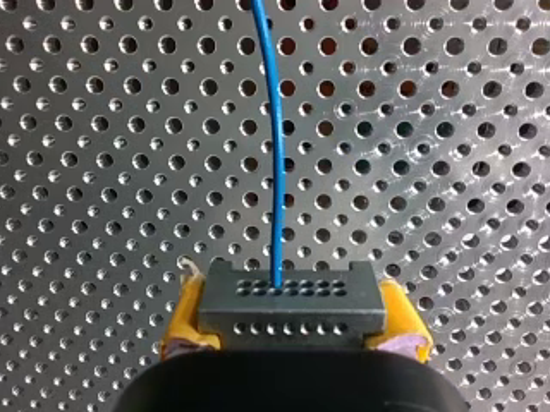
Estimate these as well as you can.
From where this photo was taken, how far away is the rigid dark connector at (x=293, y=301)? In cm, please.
11.4 cm
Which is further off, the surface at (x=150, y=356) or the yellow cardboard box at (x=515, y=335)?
I can't find the yellow cardboard box in this picture.
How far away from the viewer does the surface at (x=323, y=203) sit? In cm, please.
28.5 cm
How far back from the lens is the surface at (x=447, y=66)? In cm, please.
25.3 cm
